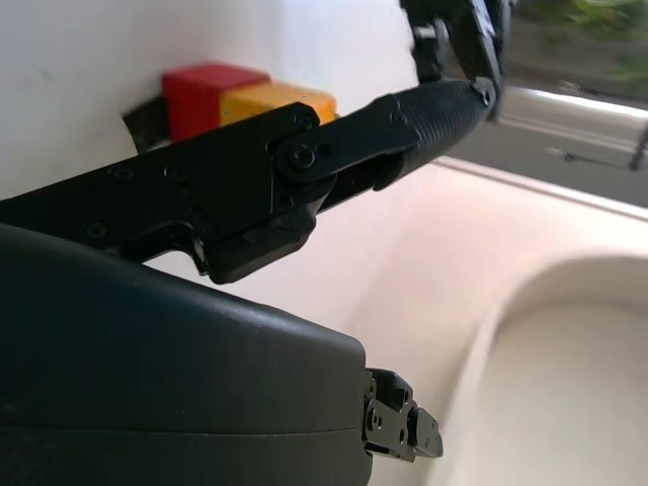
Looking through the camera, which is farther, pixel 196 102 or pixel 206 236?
pixel 196 102

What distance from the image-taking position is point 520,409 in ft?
2.285

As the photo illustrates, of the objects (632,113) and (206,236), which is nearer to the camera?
(206,236)

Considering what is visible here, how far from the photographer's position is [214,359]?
0.063 meters

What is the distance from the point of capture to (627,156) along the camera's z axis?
63.77 inches

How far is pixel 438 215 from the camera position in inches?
39.37

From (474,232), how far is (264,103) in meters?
0.848

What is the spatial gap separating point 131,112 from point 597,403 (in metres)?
0.797

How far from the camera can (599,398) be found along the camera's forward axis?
2.197ft

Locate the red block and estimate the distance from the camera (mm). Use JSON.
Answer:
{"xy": [207, 91], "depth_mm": 213}

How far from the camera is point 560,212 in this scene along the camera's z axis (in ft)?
3.174

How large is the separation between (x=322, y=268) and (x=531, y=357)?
0.480 m

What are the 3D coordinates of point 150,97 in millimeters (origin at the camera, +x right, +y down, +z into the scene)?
(-100, -80, 216)

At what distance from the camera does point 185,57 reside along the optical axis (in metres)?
0.228

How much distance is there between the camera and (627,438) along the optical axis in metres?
0.629

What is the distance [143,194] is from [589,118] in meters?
1.972

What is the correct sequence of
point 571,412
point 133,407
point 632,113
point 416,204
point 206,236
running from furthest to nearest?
1. point 632,113
2. point 416,204
3. point 571,412
4. point 206,236
5. point 133,407

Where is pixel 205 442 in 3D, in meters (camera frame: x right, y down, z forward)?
(-0.020, 0.031, 0.061)
